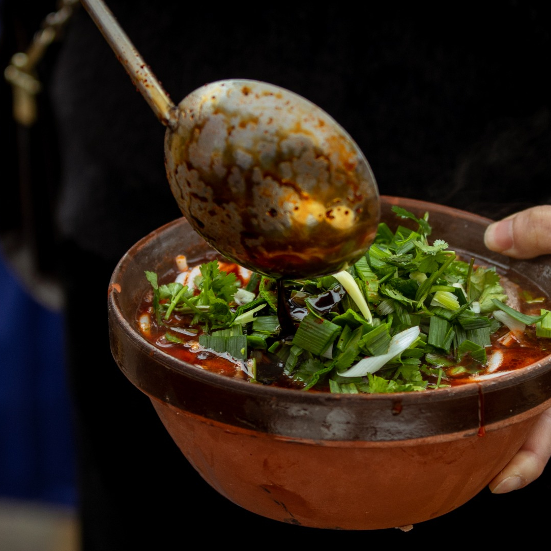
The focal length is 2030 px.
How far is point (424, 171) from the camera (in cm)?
94.5
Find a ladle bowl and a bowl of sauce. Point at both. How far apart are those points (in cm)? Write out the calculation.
Ladle bowl: pixel (270, 180), depth ≈ 72.0 cm
Bowl of sauce: pixel (333, 377), depth ≈ 72.9 cm
Difference across the image ≈ 7.3 cm
Depth difference = 72.9 - 72.0 = 0.9 cm
Straight-line distance = √(difference across the image² + depth difference²) = √(7.3² + 0.9²) = 7.4 cm
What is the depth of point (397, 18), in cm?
91.7
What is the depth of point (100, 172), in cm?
98.5
